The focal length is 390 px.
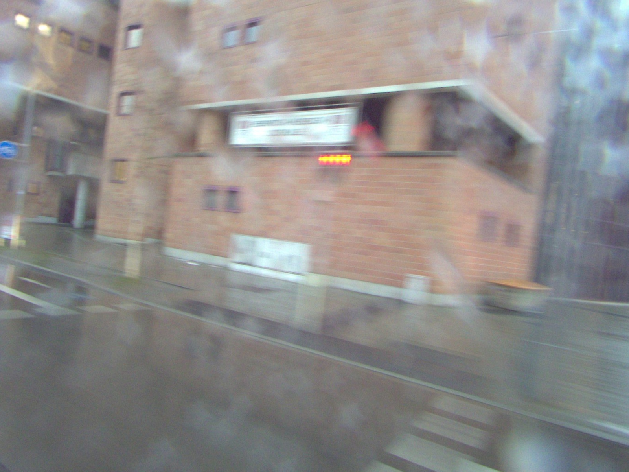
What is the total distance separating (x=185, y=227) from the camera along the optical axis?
16.8 metres

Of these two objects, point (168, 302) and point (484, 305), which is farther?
point (484, 305)

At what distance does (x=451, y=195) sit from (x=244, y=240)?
24.5ft

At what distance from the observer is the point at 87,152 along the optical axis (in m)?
29.9

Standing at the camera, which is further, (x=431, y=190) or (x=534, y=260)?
(x=534, y=260)

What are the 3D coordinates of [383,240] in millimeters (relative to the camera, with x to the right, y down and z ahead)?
(2209, 137, 12645)

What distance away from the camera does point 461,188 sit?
39.5 ft

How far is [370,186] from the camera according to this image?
13.0m

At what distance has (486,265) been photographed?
13824mm

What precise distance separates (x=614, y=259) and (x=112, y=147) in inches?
1009

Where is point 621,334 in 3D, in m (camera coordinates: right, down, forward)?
(8.37, 2.61, 11.01)

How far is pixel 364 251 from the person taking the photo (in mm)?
12920

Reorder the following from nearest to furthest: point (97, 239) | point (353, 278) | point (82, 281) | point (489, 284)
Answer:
point (82, 281) → point (353, 278) → point (489, 284) → point (97, 239)

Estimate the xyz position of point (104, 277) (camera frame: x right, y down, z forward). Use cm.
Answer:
(-571, 109, 1023)

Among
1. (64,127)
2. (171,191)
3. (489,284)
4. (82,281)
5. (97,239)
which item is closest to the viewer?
(82,281)

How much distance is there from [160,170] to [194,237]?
5.04 meters

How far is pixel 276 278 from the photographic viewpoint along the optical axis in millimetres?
14011

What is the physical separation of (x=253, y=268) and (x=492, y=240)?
8.64 meters

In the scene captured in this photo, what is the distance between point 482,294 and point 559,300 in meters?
9.41

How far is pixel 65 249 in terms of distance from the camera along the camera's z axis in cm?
1593

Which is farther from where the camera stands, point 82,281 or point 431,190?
point 431,190

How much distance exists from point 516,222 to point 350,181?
7.03 m

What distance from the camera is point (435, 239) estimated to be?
11.9 meters
